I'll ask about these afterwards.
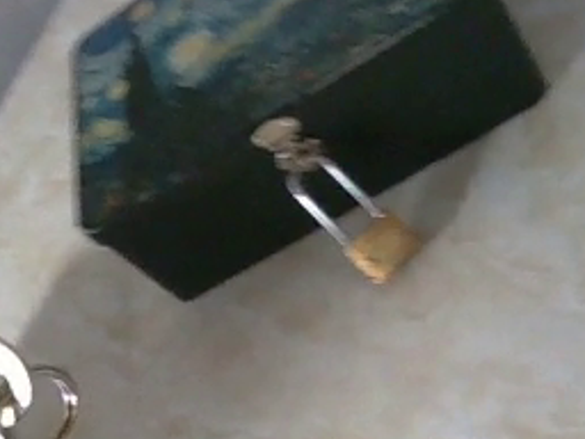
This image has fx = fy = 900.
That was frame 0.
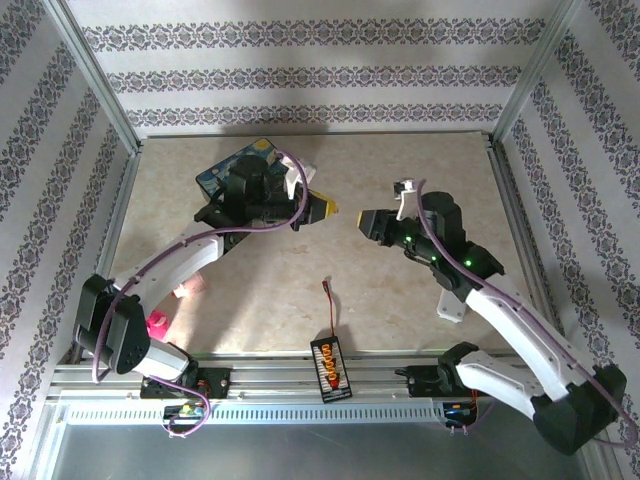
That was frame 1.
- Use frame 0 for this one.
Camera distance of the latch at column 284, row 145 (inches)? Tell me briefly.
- It's about 17.4 inches away.
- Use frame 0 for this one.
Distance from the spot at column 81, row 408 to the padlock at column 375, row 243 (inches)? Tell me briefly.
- Around 8.3 inches.
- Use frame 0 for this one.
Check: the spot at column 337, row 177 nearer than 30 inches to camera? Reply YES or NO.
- YES.
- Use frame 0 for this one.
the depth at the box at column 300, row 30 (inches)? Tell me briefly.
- Approximately 18.0 inches.
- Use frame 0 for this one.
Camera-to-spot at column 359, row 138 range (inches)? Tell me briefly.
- About 17.8 inches.
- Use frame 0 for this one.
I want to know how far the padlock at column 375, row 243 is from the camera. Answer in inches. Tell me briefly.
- Its depth is about 17.4 inches.
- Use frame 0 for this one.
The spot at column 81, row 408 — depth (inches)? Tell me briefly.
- Around 20.7 inches.
